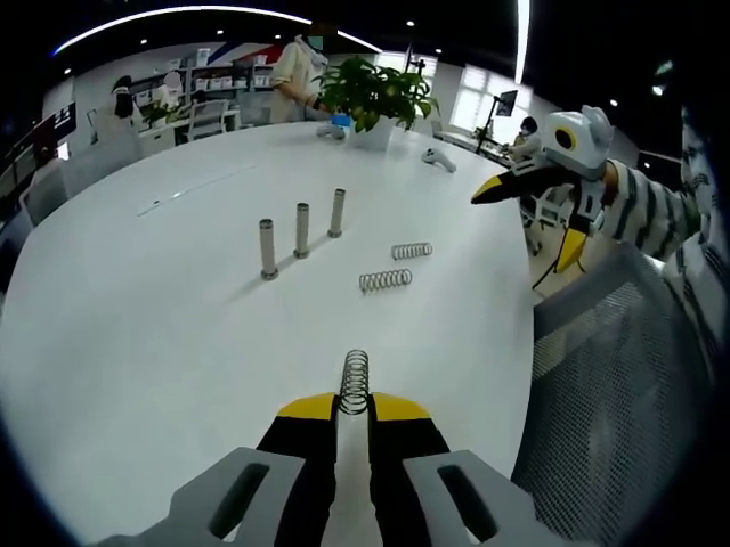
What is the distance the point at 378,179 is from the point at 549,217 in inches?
100.64

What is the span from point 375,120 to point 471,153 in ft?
3.87

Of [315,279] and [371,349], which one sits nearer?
[371,349]

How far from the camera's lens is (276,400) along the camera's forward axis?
0.14 meters

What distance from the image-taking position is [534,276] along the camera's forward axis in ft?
6.28

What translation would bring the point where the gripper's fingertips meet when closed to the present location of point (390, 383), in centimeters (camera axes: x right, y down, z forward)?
(1.9, 1.4, 4.8)

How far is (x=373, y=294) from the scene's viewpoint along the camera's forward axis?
22.7 cm

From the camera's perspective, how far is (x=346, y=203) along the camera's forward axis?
14.30 inches

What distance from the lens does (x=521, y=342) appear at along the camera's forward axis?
0.21 m

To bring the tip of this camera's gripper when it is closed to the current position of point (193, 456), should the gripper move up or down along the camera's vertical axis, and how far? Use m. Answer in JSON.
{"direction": "down", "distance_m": 0.050}

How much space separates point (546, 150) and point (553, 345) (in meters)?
0.24

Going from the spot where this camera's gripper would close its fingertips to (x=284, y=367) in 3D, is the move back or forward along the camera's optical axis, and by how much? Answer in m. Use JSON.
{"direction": "forward", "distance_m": 0.043}

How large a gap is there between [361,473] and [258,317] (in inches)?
5.55

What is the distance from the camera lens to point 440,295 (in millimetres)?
241

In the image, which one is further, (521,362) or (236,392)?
(521,362)

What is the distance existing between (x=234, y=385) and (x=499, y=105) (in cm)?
334.3

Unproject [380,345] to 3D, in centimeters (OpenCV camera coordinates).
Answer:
(1.7, 4.9, 18.6)

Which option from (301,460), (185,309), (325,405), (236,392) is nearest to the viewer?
(301,460)

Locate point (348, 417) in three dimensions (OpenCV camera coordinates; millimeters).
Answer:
(-7, 87, 140)

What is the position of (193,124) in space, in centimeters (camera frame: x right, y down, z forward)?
(-193.8, -185.7, 184.8)

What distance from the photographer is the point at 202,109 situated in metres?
1.81

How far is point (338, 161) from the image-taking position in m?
0.55

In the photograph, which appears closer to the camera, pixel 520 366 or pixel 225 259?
pixel 520 366

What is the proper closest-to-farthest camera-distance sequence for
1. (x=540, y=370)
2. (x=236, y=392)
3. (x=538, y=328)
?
1. (x=236, y=392)
2. (x=540, y=370)
3. (x=538, y=328)

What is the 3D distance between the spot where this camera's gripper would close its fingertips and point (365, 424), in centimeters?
4.0

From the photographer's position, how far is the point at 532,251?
2300 mm
